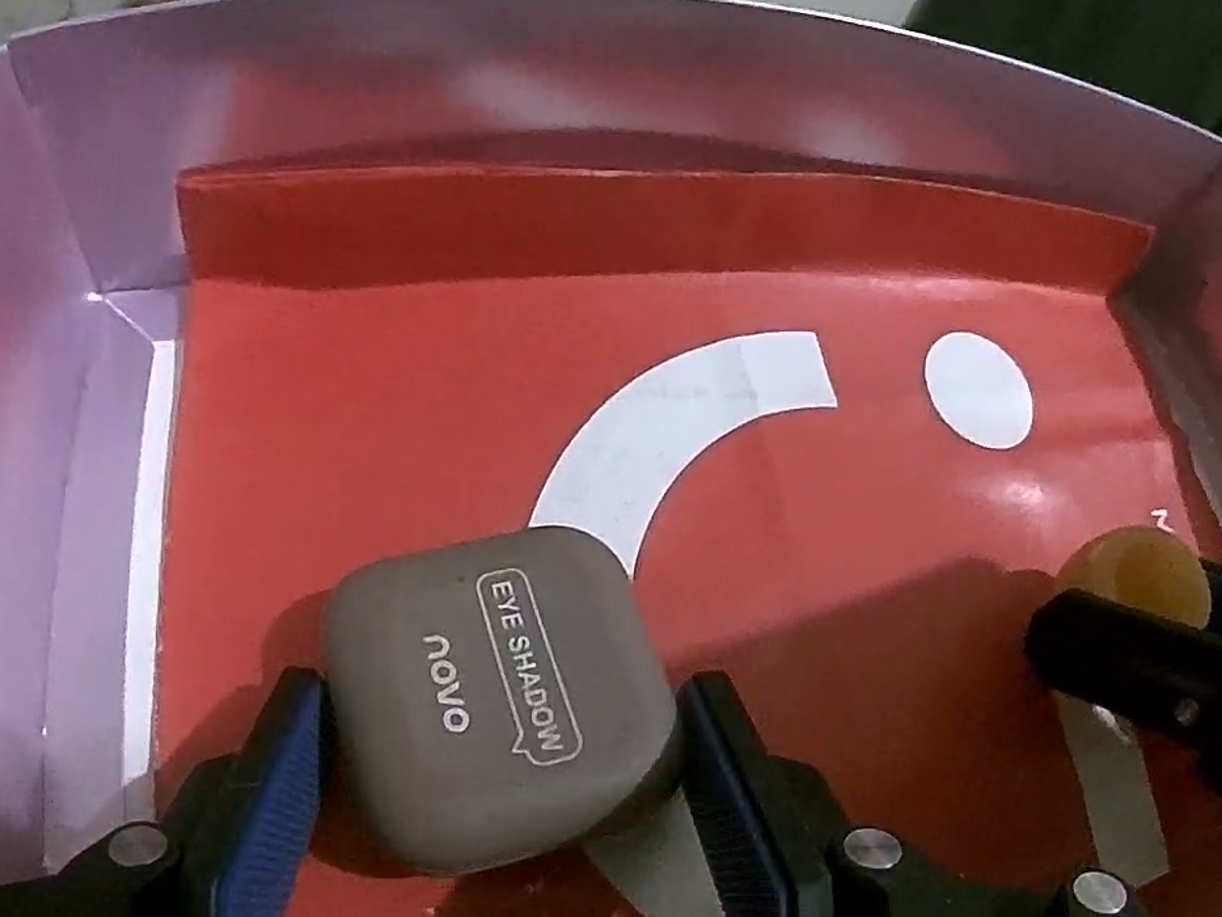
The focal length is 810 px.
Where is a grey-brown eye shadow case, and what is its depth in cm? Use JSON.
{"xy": [493, 702], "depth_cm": 10.7}
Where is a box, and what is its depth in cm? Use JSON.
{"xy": [375, 277], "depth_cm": 16.5}
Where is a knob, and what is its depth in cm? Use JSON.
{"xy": [1141, 571], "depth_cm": 12.4}
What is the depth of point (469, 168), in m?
0.149
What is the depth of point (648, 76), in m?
0.138
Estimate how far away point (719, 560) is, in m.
0.145
